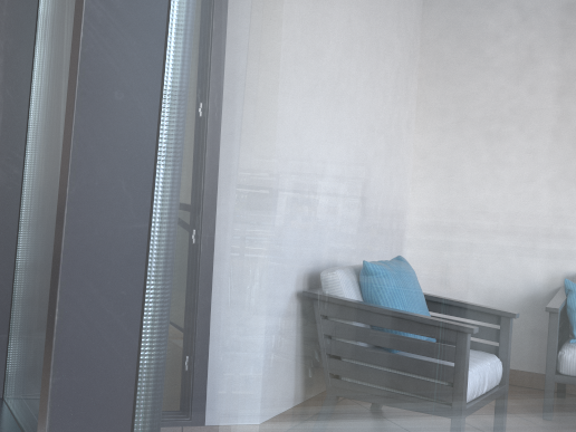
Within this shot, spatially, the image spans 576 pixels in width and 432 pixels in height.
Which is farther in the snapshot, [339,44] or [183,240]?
[183,240]

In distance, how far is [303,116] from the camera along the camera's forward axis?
959 millimetres

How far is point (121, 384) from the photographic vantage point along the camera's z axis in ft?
4.63

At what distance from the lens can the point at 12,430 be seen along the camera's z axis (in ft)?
7.42

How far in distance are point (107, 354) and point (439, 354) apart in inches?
30.9

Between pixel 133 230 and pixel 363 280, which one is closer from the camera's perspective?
pixel 363 280

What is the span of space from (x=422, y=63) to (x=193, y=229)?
0.55 meters

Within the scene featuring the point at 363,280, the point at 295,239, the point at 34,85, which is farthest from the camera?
the point at 34,85

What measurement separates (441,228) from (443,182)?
3cm

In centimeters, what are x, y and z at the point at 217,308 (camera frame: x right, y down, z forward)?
(-8, 11, 114)

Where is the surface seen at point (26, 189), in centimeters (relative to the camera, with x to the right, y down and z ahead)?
(-66, -7, 250)

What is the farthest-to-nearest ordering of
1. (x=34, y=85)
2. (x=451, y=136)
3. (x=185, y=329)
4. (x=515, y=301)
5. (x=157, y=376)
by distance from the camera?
(x=34, y=85) > (x=157, y=376) > (x=185, y=329) > (x=451, y=136) > (x=515, y=301)

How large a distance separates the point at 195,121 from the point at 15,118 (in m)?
1.40

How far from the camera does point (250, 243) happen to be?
1.06 metres

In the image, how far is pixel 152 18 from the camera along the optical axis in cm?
140

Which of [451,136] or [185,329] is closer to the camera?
[451,136]

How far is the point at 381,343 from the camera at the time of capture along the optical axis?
2.59 feet

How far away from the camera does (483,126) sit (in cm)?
68

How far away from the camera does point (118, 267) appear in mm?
1400

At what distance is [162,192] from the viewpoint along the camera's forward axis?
138 centimetres

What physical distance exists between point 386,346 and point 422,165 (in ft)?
0.48

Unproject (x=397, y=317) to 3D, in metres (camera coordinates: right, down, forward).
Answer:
(0.08, 0.08, 0.77)

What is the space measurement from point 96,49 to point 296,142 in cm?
51
